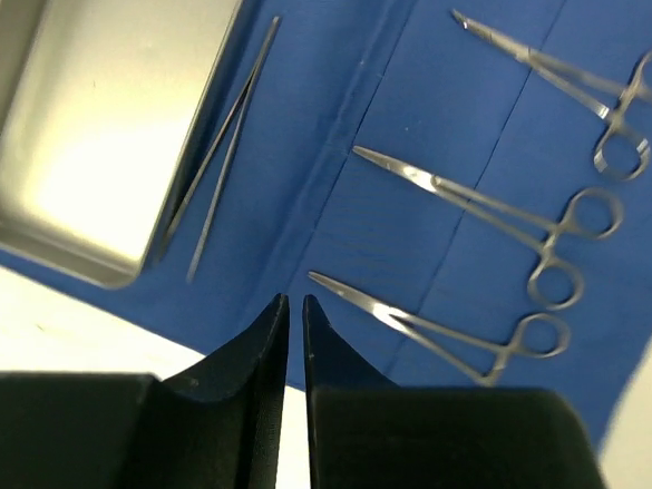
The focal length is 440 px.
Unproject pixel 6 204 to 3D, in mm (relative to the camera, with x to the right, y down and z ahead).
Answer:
(-156, -20, 206)

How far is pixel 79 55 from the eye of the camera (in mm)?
201

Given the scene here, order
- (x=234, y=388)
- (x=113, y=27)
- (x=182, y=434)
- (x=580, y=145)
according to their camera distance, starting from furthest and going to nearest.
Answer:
(x=580, y=145)
(x=113, y=27)
(x=234, y=388)
(x=182, y=434)

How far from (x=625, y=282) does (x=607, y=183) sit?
0.05m

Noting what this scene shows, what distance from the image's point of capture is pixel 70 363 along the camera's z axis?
0.22 metres

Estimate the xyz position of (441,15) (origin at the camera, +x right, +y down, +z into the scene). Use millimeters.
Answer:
(56, -110, 212)

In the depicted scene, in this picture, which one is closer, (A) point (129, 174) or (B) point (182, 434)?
(B) point (182, 434)

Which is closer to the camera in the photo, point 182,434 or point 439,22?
point 182,434

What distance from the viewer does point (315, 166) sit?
21.5 cm

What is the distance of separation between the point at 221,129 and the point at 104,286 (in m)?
0.09

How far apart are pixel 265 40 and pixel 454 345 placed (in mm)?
180

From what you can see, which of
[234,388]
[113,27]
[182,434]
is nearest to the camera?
[182,434]

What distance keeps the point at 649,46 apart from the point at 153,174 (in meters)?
0.25

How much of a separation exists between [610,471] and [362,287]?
183 mm

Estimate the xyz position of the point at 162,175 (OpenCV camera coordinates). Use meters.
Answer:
(-0.080, -0.034, 0.211)

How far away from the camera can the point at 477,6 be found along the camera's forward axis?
0.21 metres

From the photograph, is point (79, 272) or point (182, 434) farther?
point (79, 272)

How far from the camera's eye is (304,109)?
21.2 cm

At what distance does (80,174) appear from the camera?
0.21 meters

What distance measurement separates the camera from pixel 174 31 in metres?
0.20

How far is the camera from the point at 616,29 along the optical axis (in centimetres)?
21.9

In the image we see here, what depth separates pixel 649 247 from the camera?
0.768ft

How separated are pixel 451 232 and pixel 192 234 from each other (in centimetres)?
13.1
